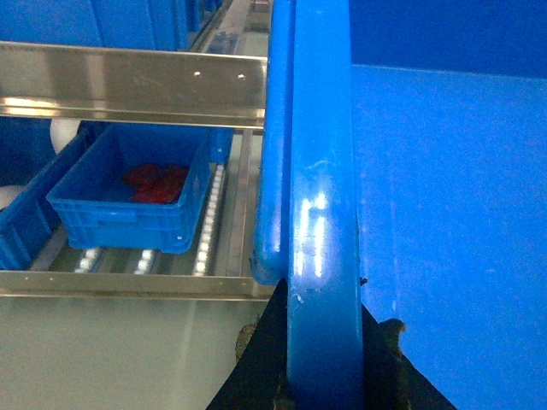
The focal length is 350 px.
How far away does pixel 534,190 sit from the point where this was shot?
approx. 26.6 centimeters
What's the depth of pixel 523,319 in this frame?
approx. 23.0 centimeters
Which is nearer to us in this shot, pixel 408,106 or pixel 271,187?
pixel 271,187
What depth does the camera see pixel 280,132 at?
approx. 8.9 centimeters
What is the depth value of pixel 386,67?
approx. 29.2 centimeters
